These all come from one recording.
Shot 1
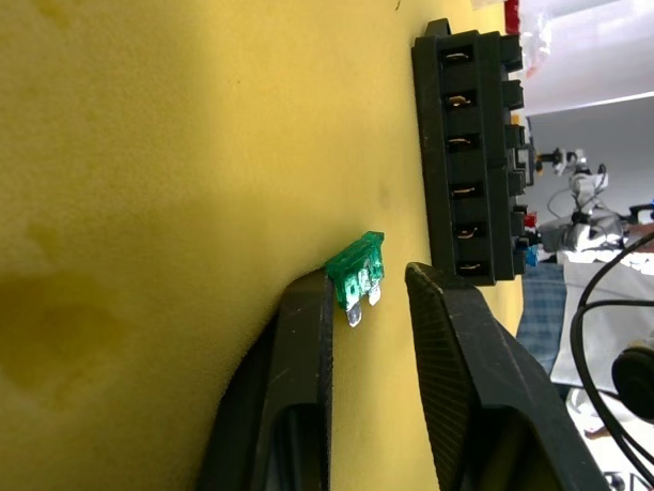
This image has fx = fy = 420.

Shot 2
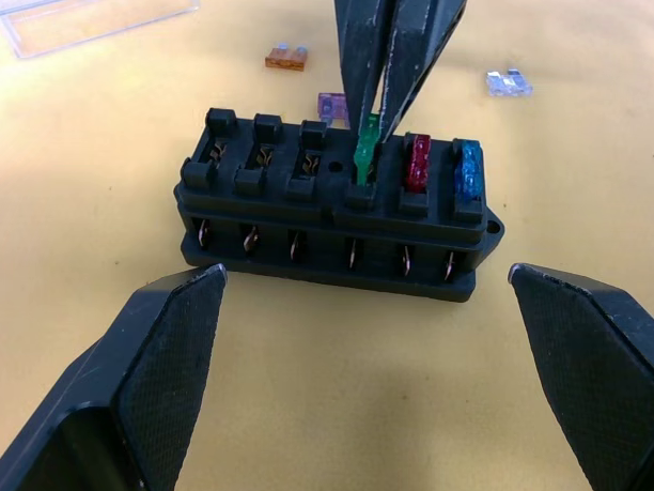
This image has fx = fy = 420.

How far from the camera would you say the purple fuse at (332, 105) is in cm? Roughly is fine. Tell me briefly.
The camera is 19 cm from the purple fuse at (332, 105).

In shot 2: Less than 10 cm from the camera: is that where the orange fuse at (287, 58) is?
no

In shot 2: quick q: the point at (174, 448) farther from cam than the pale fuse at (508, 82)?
no

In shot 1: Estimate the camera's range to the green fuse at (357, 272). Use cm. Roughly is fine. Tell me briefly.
10 cm.

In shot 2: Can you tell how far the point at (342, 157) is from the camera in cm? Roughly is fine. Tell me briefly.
The point at (342, 157) sits about 14 cm away.

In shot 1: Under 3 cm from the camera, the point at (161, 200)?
no

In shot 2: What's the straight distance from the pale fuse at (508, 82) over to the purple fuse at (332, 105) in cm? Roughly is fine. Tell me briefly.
roughly 9 cm

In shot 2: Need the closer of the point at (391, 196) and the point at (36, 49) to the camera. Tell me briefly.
The point at (391, 196).

